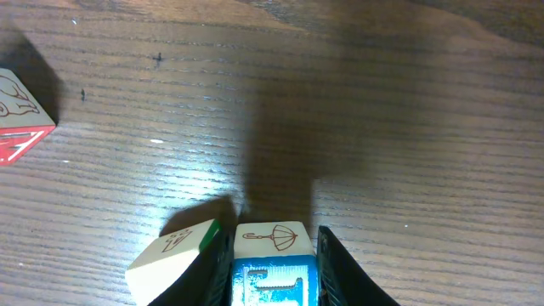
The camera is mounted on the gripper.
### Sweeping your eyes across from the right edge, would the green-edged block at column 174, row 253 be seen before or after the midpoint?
after

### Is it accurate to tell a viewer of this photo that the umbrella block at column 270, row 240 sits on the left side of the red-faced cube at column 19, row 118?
no

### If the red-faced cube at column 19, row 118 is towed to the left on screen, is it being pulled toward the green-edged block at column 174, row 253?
no

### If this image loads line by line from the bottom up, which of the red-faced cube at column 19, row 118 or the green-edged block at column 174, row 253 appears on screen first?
the green-edged block

